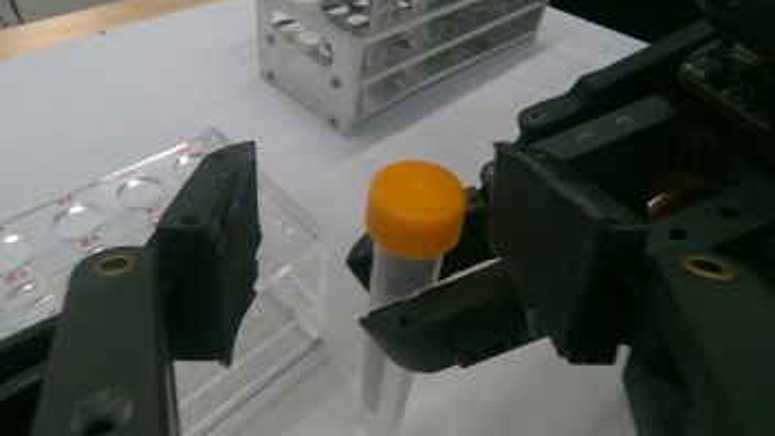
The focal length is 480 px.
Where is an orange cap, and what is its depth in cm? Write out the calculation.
Location: (415, 214)
Edge pixels: (367, 199), (462, 220)
Size in pixels = √((462 − 367)² + (220 − 199)²) = 97 px
True size ≈ 2.0 cm
Distance from the camera = focal length × true size / size in pixels = 480 × 2.0 / 97 = 9.9 cm
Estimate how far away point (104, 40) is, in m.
0.41
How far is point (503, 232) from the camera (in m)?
0.10
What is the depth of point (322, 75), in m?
0.31
